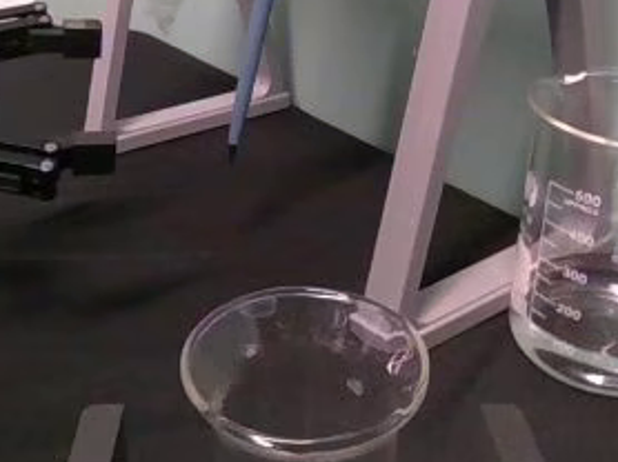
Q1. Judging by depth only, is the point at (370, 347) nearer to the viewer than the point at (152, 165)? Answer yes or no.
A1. yes

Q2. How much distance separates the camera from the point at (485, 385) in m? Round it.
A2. 0.39

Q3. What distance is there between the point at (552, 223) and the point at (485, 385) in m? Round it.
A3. 0.08

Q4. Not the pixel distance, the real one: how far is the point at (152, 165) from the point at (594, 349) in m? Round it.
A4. 0.31

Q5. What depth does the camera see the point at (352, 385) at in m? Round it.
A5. 0.18

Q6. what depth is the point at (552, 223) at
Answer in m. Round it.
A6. 0.36

